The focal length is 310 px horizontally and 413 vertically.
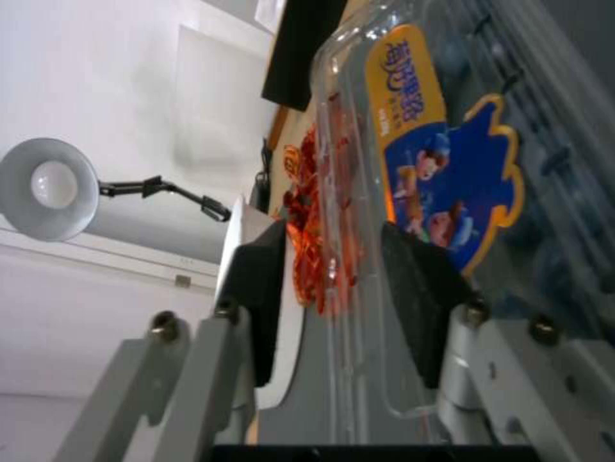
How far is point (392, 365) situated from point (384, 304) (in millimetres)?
34

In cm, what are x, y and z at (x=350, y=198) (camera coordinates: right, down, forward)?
(3.9, -2.5, 29.0)

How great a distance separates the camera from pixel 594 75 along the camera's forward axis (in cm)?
12.0

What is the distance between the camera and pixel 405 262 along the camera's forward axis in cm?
10.9

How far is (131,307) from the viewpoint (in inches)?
35.17

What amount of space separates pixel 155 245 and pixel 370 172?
91.9 cm

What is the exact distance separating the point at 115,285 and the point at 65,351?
0.768ft

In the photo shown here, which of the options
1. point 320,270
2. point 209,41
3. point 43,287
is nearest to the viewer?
point 320,270

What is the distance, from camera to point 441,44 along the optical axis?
0.682ft

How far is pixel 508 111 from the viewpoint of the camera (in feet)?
0.494

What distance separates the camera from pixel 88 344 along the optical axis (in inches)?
35.95

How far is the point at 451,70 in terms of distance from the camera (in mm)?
194

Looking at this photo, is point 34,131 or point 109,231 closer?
point 34,131

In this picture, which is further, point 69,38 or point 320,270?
point 69,38

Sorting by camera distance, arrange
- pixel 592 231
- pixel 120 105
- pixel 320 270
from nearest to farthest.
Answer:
1. pixel 592 231
2. pixel 320 270
3. pixel 120 105

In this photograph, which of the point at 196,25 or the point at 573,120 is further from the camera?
the point at 196,25

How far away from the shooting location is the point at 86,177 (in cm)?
48.5

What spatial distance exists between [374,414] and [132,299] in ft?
2.835

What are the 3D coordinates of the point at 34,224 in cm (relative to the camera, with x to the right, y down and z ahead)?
(-41.0, -1.2, 46.1)

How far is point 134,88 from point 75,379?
720 millimetres

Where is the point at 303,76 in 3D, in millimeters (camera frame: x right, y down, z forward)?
(-7, -177, 458)

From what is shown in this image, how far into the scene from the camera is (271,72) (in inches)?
17.76

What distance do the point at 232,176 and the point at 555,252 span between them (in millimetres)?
789
